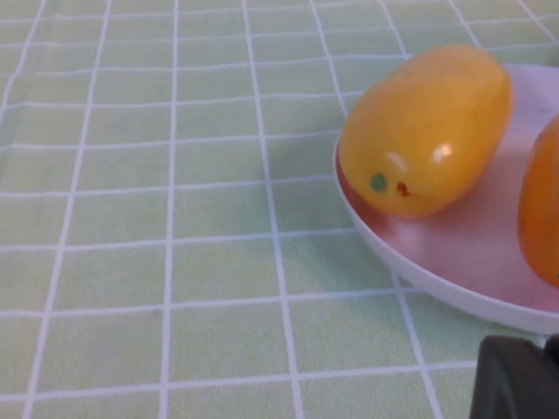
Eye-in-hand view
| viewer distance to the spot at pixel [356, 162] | 28.2 centimeters |
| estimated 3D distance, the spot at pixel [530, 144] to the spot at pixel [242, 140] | 14.7 centimeters |
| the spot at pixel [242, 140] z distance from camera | 37.4 centimeters |
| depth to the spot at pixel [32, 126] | 38.4 centimeters |
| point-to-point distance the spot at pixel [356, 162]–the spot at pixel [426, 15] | 24.5 centimeters |
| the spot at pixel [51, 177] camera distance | 34.9 centimeters |
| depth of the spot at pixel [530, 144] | 36.2 centimeters |
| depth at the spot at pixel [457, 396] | 24.8 centimeters |
